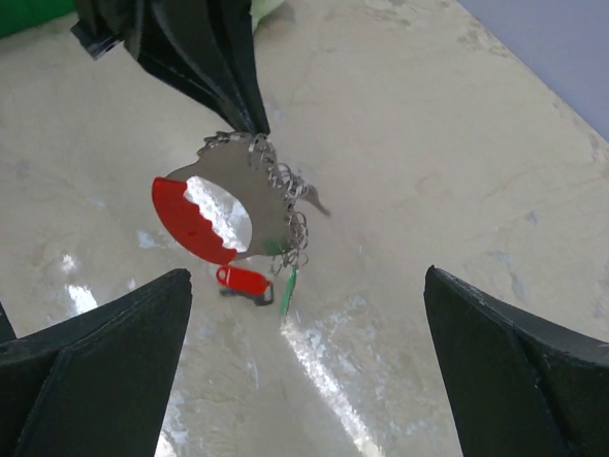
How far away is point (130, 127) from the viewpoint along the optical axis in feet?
1.55

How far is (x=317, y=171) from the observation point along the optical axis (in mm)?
474

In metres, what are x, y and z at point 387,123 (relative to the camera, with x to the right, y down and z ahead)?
(0.105, -0.133, 0.510)

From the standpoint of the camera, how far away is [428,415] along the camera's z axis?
383mm

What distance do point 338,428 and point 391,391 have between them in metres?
0.06

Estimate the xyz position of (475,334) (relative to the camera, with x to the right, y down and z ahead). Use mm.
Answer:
(44, 27, 102)

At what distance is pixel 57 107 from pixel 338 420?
1.520 ft

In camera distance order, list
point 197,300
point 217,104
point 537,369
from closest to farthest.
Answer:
point 537,369 → point 217,104 → point 197,300

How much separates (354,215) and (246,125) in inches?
9.71

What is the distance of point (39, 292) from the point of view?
15.53 inches

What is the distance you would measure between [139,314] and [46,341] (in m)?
0.03

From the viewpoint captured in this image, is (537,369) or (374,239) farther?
(374,239)

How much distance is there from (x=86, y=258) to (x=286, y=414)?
25.1cm

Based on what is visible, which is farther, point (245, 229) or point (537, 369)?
point (245, 229)

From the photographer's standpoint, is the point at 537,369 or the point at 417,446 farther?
the point at 417,446

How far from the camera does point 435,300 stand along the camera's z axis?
0.448 feet

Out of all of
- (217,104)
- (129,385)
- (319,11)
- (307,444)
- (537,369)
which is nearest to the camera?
(537,369)

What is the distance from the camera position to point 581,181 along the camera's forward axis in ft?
1.66

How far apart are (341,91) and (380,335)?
12.16 inches

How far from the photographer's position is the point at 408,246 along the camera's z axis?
0.45 m

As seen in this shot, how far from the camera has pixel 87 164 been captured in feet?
1.48

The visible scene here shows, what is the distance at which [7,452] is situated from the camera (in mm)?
63

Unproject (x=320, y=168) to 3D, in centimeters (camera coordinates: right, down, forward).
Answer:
(1.9, -7.0, 47.6)
